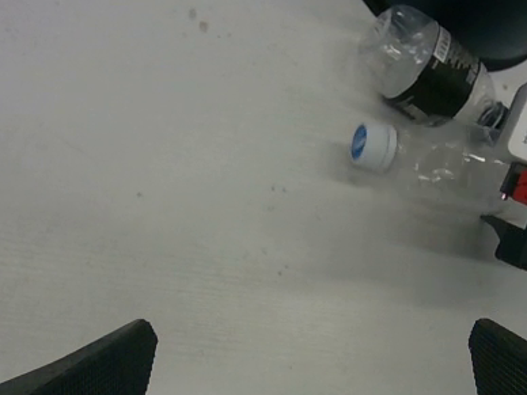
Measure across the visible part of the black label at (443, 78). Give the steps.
Real size: about 5.8 cm
Endpoints: (413, 117), (466, 50)
Size in the image = sqrt((466 - 413)^2 + (117 - 50)^2) = 85 px
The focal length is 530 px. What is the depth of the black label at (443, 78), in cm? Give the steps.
Distance from the camera = focal length * real size / size in the image = 530 * 5.8 / 85 = 36.2 cm
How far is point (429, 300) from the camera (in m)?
0.39
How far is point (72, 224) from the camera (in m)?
0.31
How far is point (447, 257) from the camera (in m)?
0.41
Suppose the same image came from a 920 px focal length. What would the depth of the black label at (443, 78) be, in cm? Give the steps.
Distance from the camera = focal length * real size / size in the image = 920 * 5.8 / 85 = 62.8 cm
